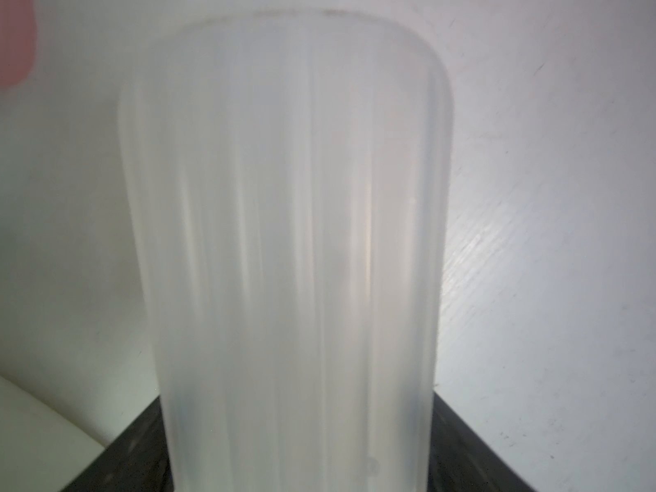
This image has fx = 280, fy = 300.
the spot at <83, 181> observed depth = 11.9cm.
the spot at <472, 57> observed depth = 11.8cm.
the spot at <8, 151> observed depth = 11.4cm.
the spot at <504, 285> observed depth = 13.8cm.
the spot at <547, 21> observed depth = 11.7cm.
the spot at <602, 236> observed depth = 13.6cm.
